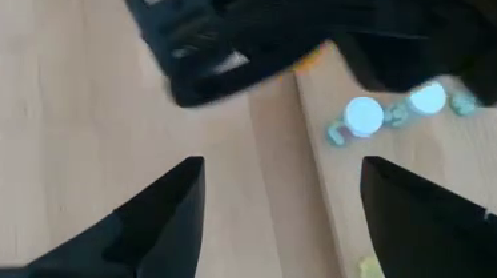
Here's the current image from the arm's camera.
Operator: Is the white cap at (363, 113) small enough across to fit a 0.04 metres opening? Return JSON.
Robot: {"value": true}
Operator: Camera distance of the white cap at (363, 113), in meters? Return JSON.
Robot: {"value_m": 0.299}
